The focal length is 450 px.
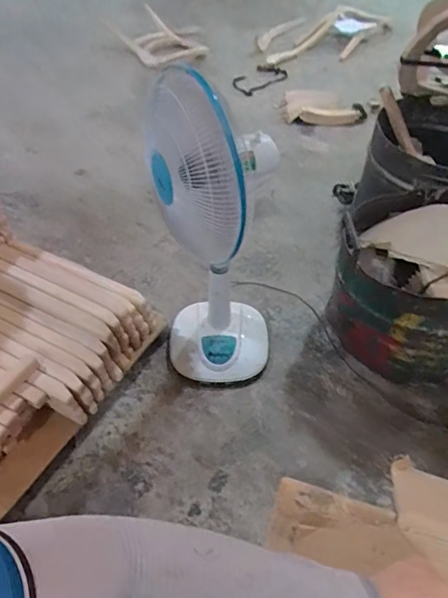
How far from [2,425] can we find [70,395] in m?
0.175

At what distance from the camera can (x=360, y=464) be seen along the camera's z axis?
129.6 centimetres

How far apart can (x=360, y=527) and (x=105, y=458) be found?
1.007 m

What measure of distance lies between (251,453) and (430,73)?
158.8cm

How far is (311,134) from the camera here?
239.3 cm

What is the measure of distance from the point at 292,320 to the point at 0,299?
0.983m

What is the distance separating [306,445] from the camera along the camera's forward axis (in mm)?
1348

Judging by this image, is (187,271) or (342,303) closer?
(342,303)

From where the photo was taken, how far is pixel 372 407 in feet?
4.641

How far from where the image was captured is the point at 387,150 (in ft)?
5.650

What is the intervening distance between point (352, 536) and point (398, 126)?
173.1 cm

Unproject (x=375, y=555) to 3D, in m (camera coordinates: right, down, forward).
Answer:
(0.152, 0.258, 0.455)

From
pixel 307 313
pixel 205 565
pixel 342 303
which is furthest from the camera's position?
pixel 307 313

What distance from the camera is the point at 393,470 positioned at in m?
0.579

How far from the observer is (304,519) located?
0.477 metres

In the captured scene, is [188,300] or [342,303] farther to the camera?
[188,300]

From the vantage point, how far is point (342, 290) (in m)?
1.452

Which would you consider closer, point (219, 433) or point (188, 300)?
point (219, 433)

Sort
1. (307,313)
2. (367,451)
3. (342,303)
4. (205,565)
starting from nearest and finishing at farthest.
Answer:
(205,565) < (367,451) < (342,303) < (307,313)

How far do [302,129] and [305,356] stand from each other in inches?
55.37

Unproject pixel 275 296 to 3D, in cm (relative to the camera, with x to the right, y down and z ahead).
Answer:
(19.8, -0.9, 175.4)

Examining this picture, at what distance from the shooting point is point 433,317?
1240 millimetres

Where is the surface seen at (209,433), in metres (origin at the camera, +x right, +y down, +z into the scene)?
(-0.045, 0.403, 1.361)
